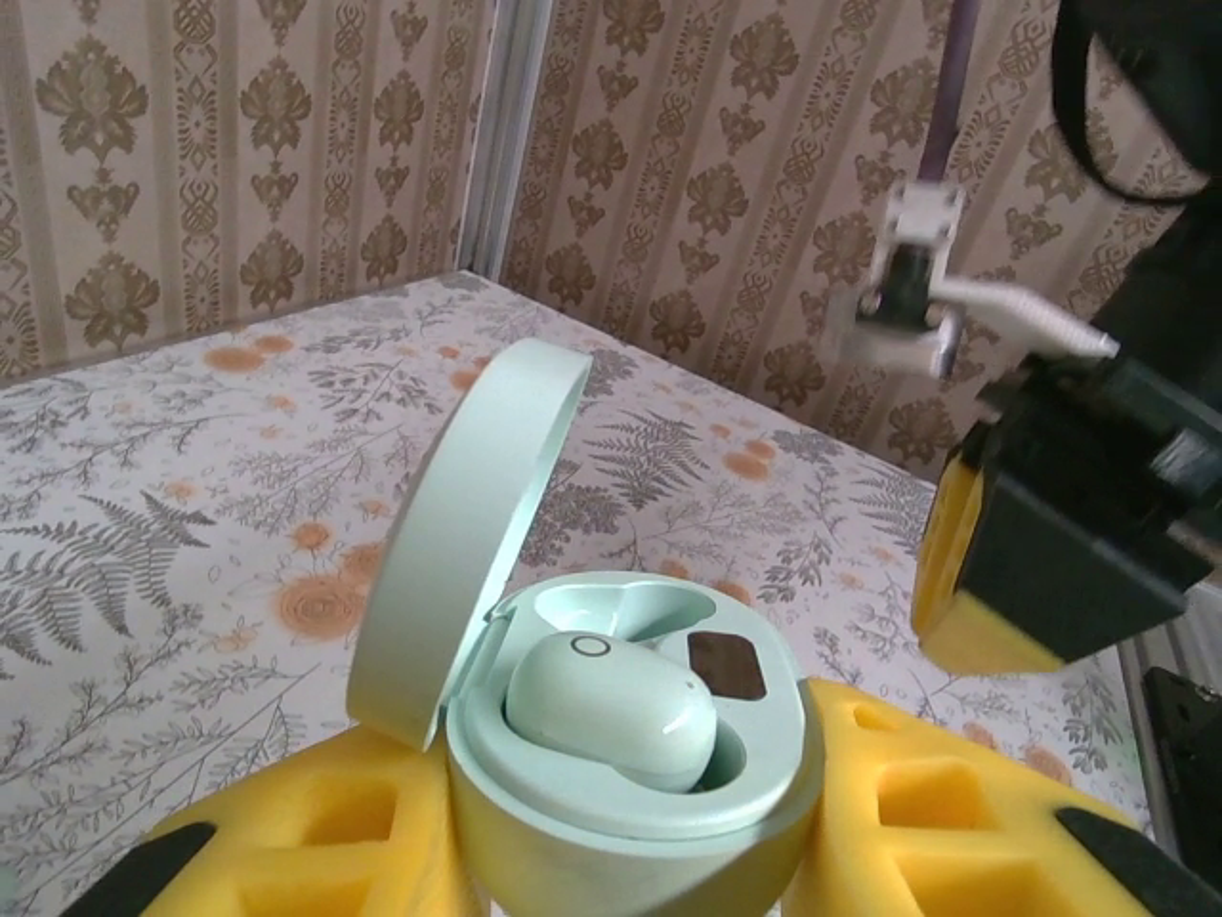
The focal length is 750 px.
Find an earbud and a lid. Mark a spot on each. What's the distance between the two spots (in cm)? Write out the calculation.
Earbud: pixel (592, 696), depth ≈ 7.0 cm
Lid: pixel (478, 488), depth ≈ 6.3 cm
Difference in the image plane ≈ 2.2 cm
Depth difference = 7.0 - 6.3 = 0.7 cm
Total distance = √(difference in the image plane² + depth difference²) = √(2.2² + 0.7²) = 2.3 cm
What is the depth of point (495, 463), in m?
0.064
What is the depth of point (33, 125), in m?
0.448
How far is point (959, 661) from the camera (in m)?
0.231
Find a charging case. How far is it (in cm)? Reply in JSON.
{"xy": [562, 839], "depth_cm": 6.2}
